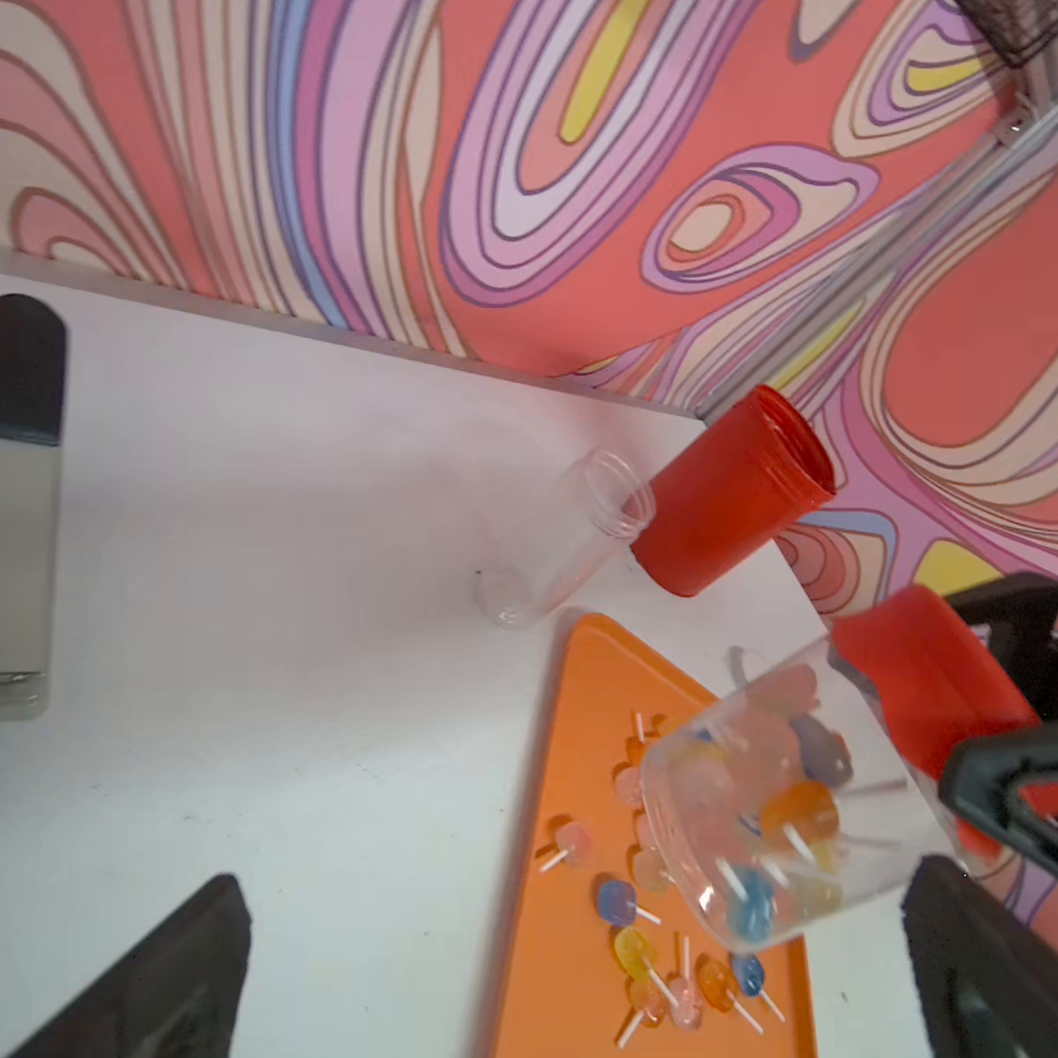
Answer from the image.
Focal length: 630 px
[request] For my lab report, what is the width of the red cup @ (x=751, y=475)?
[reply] 96 millimeters.
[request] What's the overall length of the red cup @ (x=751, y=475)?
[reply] 186 millimeters.
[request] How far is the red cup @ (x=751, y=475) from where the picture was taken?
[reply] 485 millimeters.
